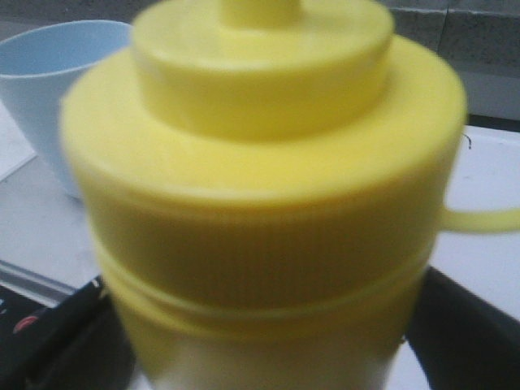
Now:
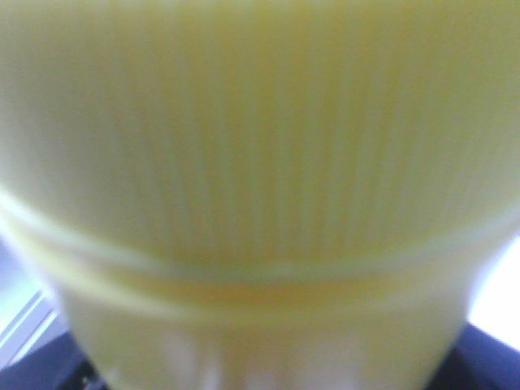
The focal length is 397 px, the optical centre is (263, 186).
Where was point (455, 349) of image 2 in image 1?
on the gripper
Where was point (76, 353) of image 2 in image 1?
on the gripper
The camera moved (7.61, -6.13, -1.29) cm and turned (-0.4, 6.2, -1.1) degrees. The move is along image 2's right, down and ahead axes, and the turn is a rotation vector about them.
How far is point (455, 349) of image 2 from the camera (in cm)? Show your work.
Same point in image 1: it moves with the camera, so can't triangulate
Estimated depth ≈ 7.1 cm
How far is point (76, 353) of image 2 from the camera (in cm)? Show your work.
Same point in image 1: it moves with the camera, so can't triangulate
Estimated depth ≈ 7.2 cm
